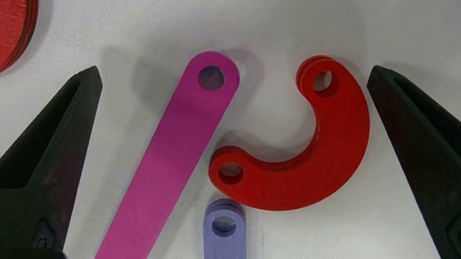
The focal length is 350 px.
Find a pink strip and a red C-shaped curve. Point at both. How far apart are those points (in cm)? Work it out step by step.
Pink strip: at (196, 106), depth ~ 12.8 cm
Red C-shaped curve: at (287, 185), depth ~ 13.8 cm
Offset in the image plane ~ 4.8 cm
Depth offset = 13.8 - 12.8 = 1.0 cm
Distance = sqrt(offset in the image plane**2 + depth offset**2) = sqrt(4.8**2 + 1.0**2) = 4.9 cm
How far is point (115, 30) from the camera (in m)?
0.14
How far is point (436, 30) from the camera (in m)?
0.13
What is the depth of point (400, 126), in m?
0.10
